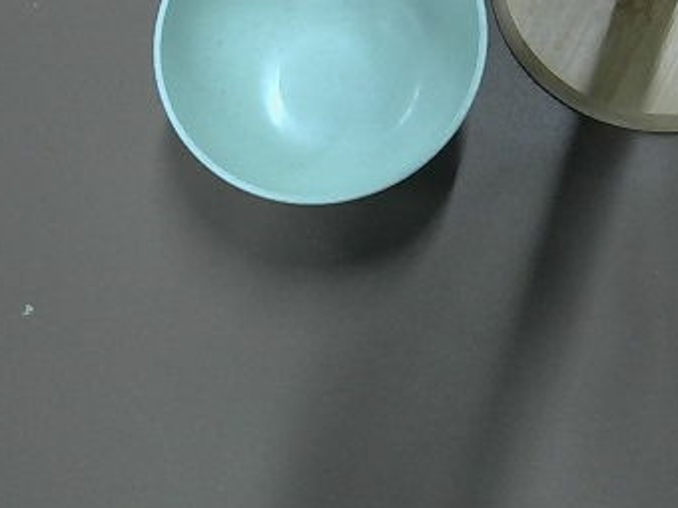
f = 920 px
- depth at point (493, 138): 39.9 centimeters
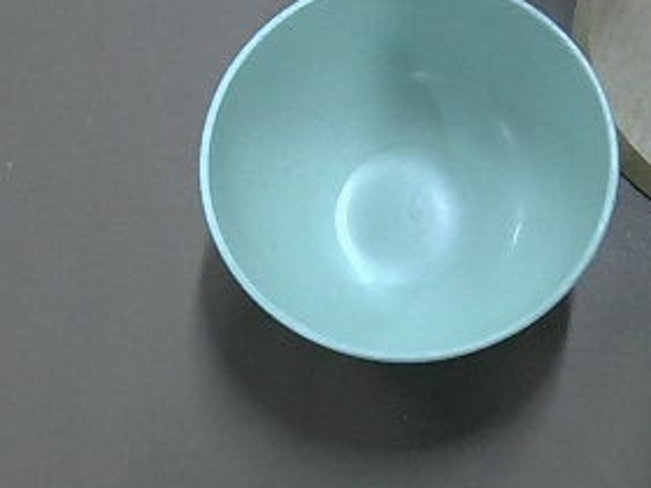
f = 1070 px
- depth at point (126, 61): 43.2 centimeters
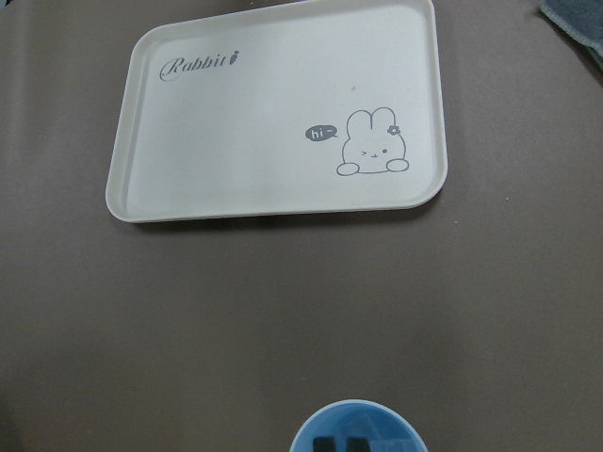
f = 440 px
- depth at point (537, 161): 33.6 centimeters
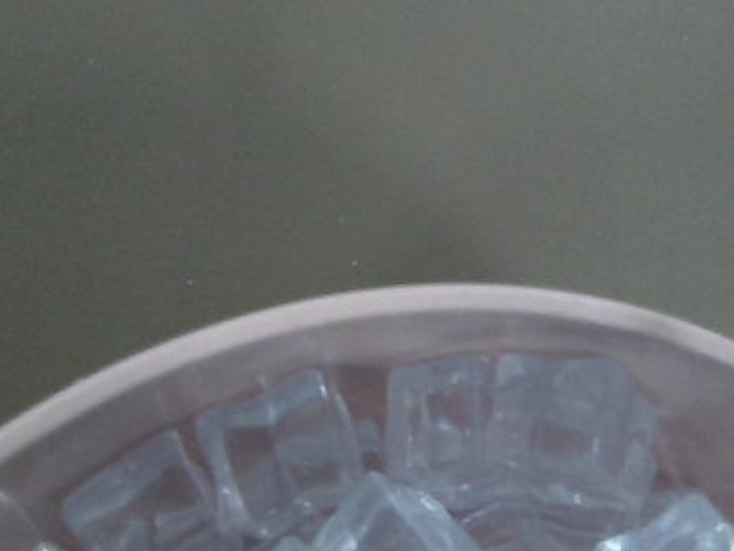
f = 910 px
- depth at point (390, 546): 17.9 centimeters
